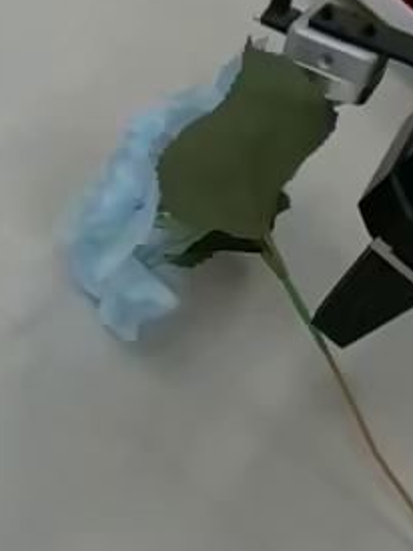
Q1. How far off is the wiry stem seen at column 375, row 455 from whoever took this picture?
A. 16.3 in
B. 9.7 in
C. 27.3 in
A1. A. 16.3 in

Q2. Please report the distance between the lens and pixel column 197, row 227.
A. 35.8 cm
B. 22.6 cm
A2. A. 35.8 cm

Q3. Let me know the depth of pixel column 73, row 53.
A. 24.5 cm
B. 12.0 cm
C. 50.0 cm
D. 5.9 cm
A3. C. 50.0 cm

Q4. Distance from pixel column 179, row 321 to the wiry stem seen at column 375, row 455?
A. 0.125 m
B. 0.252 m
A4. A. 0.125 m

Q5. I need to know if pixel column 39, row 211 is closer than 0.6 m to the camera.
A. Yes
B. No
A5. A. Yes

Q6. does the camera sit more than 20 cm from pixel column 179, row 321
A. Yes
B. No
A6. A. Yes

